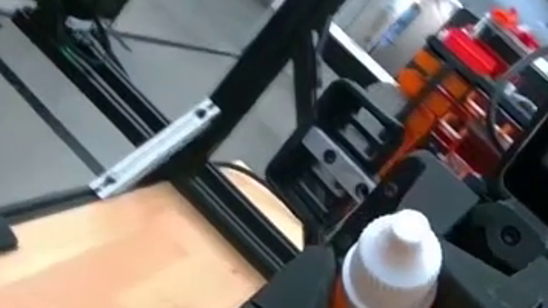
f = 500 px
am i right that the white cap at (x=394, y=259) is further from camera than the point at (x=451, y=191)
nope
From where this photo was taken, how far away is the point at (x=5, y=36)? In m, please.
2.347 metres
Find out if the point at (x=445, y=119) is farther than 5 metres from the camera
nope
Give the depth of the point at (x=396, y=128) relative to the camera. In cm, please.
19.7 centimetres
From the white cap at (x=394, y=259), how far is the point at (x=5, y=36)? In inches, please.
102.8 inches
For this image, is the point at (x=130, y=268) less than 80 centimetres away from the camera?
yep
